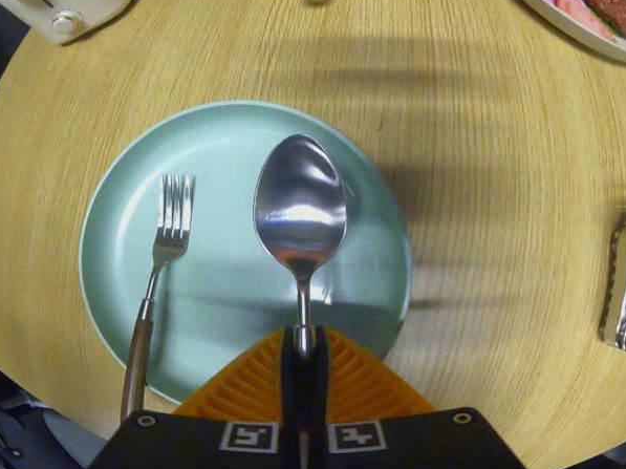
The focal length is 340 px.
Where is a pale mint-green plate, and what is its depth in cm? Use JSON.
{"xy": [224, 288], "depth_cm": 20.9}
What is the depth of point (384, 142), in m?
0.22
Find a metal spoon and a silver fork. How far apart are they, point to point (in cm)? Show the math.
Metal spoon: at (299, 191), depth ≈ 15.3 cm
Silver fork: at (177, 183), depth ≈ 22.6 cm
Gap in the image plane ≈ 8.5 cm
Depth gap = 22.6 - 15.3 = 7.3 cm
Straight-line distance = √(gap in the image plane² + depth gap²) = √(8.5² + 7.3²) = 11.2 cm
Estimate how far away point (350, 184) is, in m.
0.20
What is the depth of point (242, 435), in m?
0.06
